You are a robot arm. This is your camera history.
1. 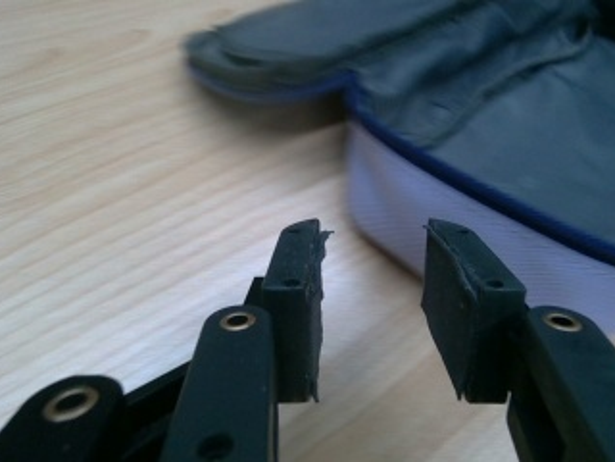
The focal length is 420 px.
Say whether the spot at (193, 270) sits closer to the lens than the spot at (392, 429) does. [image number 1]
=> Nope
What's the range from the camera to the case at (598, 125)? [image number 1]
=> 195 millimeters
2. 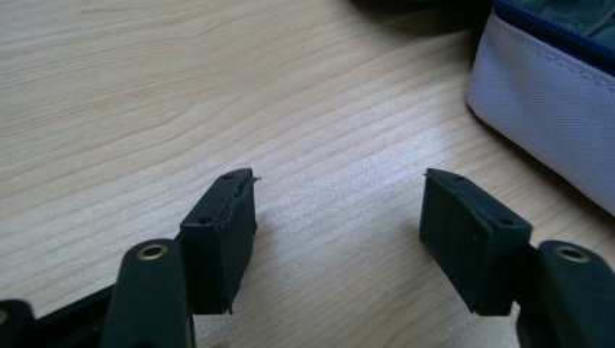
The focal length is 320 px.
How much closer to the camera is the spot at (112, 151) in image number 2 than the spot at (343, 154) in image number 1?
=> 54 millimeters
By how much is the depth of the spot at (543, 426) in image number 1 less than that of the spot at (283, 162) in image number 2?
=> 62 millimeters
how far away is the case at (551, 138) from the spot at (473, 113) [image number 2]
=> 32 millimeters
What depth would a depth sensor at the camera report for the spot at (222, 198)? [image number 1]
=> 161 millimeters
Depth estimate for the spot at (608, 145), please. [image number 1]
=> 188 millimeters
